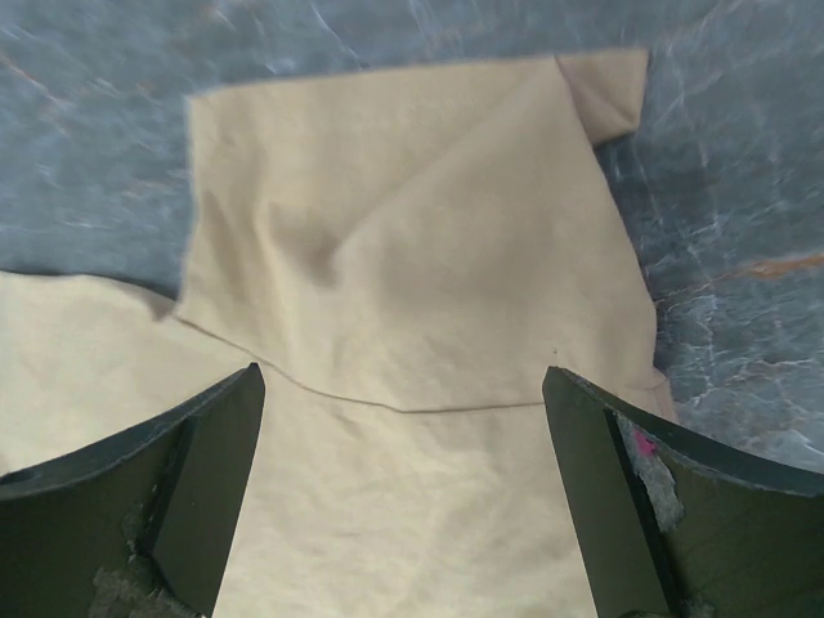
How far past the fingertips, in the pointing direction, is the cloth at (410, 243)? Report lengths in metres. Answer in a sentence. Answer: The forward offset of the cloth at (410, 243) from the gripper's fingertips along the gripper's pointing direction is 0.072 metres.
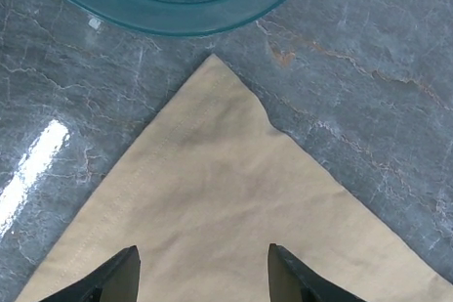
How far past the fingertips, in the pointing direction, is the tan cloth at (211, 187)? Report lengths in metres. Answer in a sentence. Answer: The forward offset of the tan cloth at (211, 187) from the gripper's fingertips along the gripper's pointing direction is 0.088 metres.
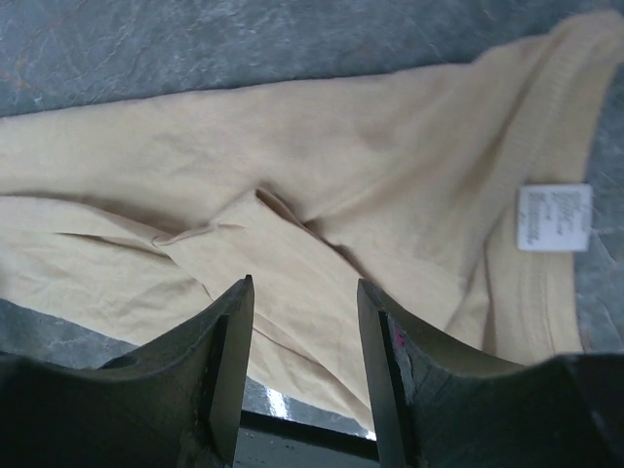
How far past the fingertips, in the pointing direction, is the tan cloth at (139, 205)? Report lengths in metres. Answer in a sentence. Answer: The forward offset of the tan cloth at (139, 205) from the gripper's fingertips along the gripper's pointing direction is 0.119 metres.
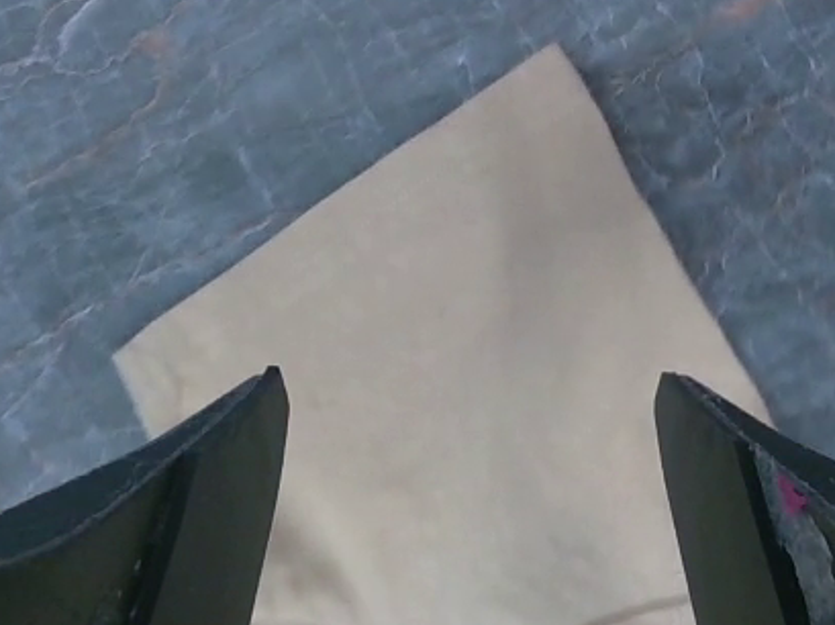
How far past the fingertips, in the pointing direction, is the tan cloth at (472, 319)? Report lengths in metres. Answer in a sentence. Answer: The forward offset of the tan cloth at (472, 319) from the gripper's fingertips along the gripper's pointing direction is 0.078 metres.
